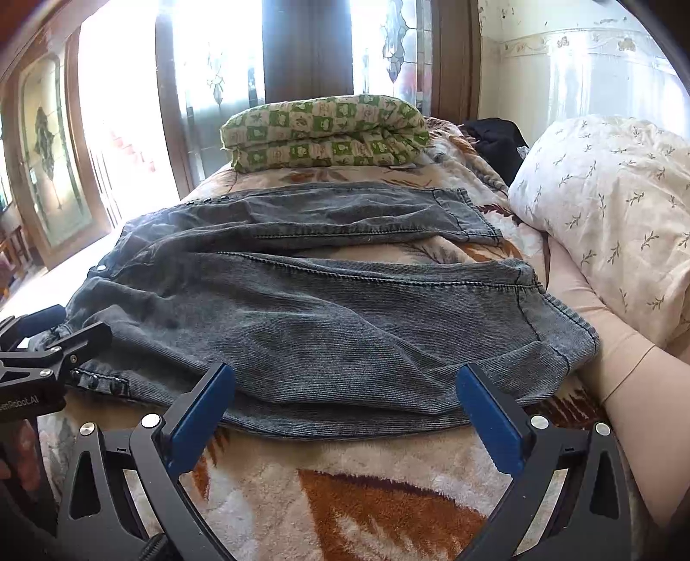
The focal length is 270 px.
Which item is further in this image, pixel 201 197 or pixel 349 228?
pixel 201 197

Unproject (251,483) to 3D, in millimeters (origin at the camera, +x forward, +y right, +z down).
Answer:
(127, -59, 124)

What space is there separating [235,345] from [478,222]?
37.6 centimetres

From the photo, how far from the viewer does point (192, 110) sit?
3.336 ft

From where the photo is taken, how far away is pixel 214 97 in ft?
3.23

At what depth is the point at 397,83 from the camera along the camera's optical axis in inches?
36.86

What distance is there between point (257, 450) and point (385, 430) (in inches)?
3.38

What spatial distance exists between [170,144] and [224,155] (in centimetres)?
37.4

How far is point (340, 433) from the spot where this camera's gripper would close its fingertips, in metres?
0.06

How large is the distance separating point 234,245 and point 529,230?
439 mm

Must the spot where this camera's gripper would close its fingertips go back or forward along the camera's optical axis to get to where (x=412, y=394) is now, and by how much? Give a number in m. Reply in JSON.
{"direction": "forward", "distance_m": 0.038}

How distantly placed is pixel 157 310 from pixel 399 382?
0.23 metres

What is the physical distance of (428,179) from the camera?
50.3 cm

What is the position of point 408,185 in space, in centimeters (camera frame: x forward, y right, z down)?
(47.7, 12.6, -19.8)

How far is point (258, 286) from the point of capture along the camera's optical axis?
9.30 inches

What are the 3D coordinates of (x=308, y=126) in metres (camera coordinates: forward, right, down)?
(0.486, -0.075, -0.343)

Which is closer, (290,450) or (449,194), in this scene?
(290,450)

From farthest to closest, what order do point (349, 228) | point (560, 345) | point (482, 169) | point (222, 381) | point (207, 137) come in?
point (207, 137), point (482, 169), point (349, 228), point (560, 345), point (222, 381)

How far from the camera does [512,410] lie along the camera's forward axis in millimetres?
67

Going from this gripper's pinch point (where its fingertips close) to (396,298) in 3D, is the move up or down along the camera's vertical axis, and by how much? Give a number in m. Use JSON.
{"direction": "up", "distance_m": 0.026}

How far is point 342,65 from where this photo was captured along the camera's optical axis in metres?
0.88

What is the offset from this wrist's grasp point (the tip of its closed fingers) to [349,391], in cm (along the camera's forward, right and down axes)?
(3.6, 0.3, 3.1)

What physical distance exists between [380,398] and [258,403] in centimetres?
8.3

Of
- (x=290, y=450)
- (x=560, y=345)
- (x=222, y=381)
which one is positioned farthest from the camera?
(x=560, y=345)

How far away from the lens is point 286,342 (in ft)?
0.64

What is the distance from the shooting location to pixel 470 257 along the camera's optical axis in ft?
0.95

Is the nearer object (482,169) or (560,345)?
(560,345)
